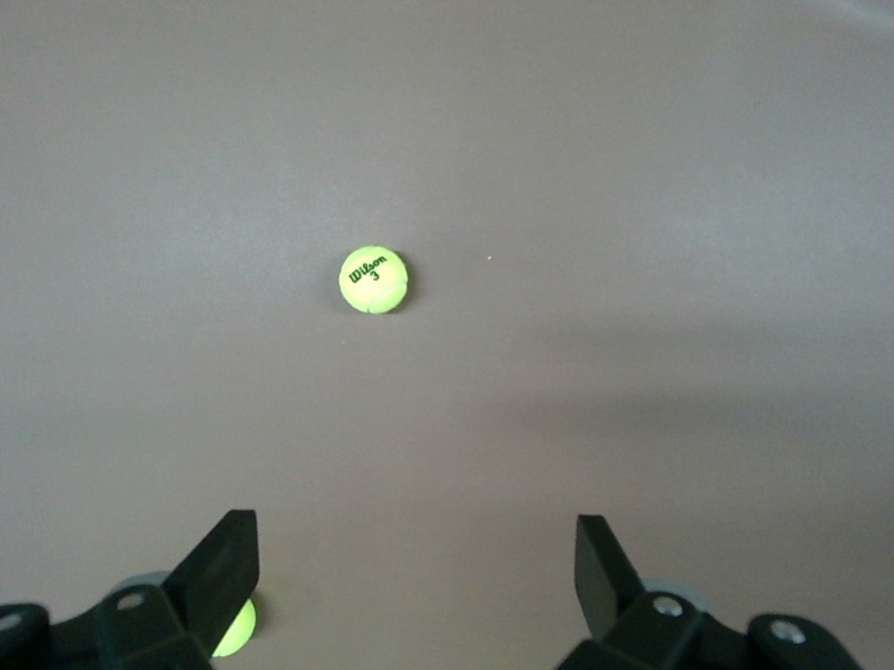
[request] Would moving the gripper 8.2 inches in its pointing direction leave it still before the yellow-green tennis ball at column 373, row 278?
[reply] yep
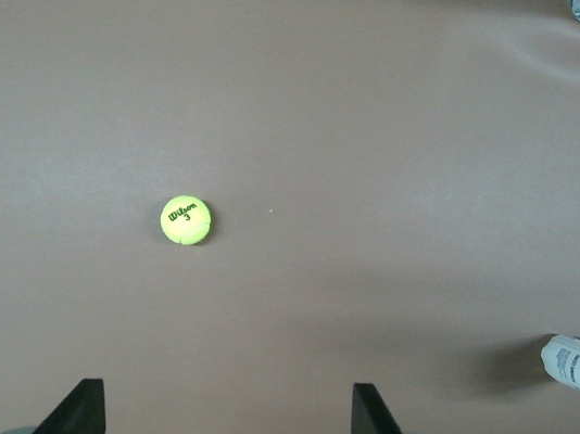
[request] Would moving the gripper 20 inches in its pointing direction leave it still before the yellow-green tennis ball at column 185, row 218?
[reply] nope
